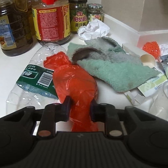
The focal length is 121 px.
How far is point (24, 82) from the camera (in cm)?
20.9
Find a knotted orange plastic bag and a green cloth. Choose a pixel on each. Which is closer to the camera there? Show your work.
Knotted orange plastic bag: at (73, 80), depth ≈ 15.5 cm
Green cloth: at (114, 72), depth ≈ 19.5 cm
Comparison: 15.5 < 19.5
Closer: knotted orange plastic bag
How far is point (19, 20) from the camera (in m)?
0.28
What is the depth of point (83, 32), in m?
0.38
